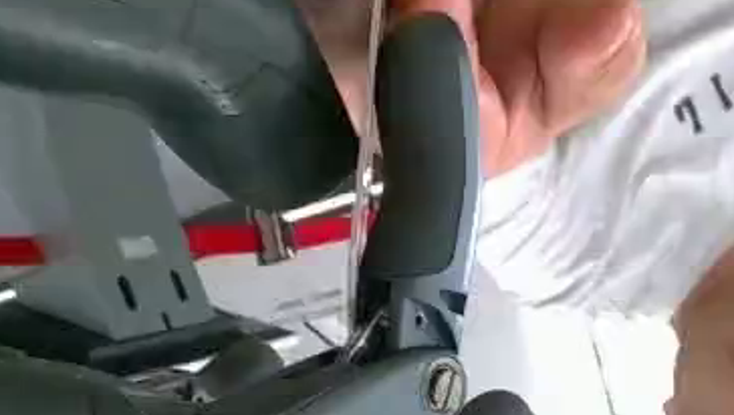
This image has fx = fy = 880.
The range from the camera to the point at (x=59, y=347) is 122 centimeters.
The range from the camera to the point at (x=138, y=206) is 128 centimeters.
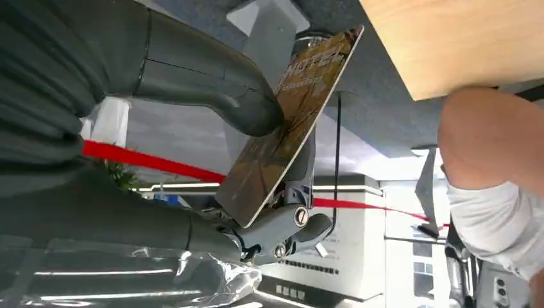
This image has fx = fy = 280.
The range from the camera to the point at (x=323, y=34) is 147 centimeters.
The range from the camera to the point at (x=440, y=18) is 28 centimeters.
